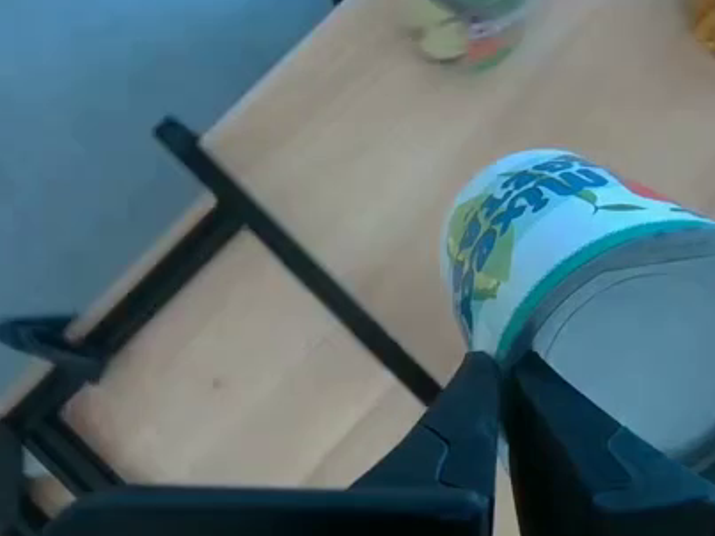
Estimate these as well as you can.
Please tell me the depth of the spot at (100, 339) as seen from the camera.
(A) 17.4 in
(B) 28.4 in
A
Please tell me the depth of the spot at (353, 226) as seen from the camera.
(A) 4.0 in
(B) 11.1 in
(C) 6.7 in
(D) 18.4 in
B
Please tell me the depth of the spot at (171, 403) as seen from the camera.
(A) 17.5 in
(B) 9.7 in
A
Please tell me the depth of the spot at (504, 245) as seen from the camera.
(A) 4.6 in
(B) 6.6 in
A
Please tell me the depth of the spot at (572, 496) as seen from the camera.
(A) 5.2 in
(B) 1.7 in
(C) 3.5 in
(D) 2.4 in
D
Please tell me the depth of the spot at (561, 128) as seen from the camera.
(A) 10.7 in
(B) 21.5 in
A
How far is the spot at (353, 226) from the spot at (504, 245)?
(A) 6.6 in
(B) 3.5 in
A
